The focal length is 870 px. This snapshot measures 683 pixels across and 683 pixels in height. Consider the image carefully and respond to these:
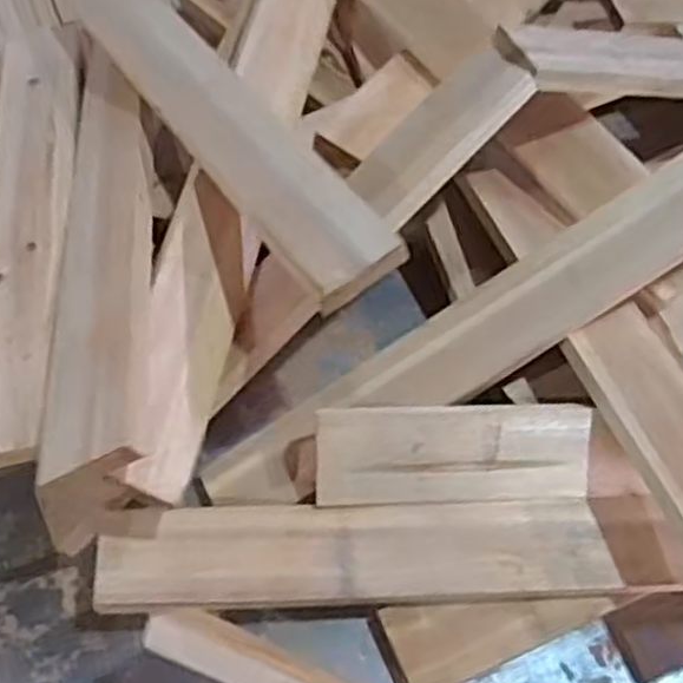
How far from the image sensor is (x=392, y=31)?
0.837 m

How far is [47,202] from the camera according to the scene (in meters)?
0.725

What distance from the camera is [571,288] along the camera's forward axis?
64.8cm

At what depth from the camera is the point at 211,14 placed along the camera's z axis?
87.8 centimetres

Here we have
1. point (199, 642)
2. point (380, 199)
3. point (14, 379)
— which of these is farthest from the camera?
point (380, 199)

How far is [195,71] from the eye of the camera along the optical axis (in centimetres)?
71.4

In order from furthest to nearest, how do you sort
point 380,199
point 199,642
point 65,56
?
point 65,56 > point 380,199 > point 199,642

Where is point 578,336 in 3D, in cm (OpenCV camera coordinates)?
(18.2, -0.3, 66.0)

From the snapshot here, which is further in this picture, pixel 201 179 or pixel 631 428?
pixel 201 179

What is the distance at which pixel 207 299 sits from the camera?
0.650m

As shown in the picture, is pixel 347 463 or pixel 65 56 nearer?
pixel 347 463

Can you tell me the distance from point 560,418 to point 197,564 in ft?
0.938

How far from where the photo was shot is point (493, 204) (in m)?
0.756

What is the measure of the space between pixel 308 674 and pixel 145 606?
0.138 metres

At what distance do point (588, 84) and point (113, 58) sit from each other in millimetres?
416

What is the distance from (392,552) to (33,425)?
263 millimetres

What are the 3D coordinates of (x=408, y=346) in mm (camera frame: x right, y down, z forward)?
(54, 4, 696)

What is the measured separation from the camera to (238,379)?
649mm

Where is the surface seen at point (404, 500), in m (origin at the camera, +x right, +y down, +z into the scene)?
(0.046, 0.117, 0.637)

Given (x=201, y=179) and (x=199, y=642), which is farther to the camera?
(x=201, y=179)

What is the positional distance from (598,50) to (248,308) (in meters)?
0.359

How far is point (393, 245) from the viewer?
1.869 feet

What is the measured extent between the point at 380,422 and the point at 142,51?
39.5 centimetres
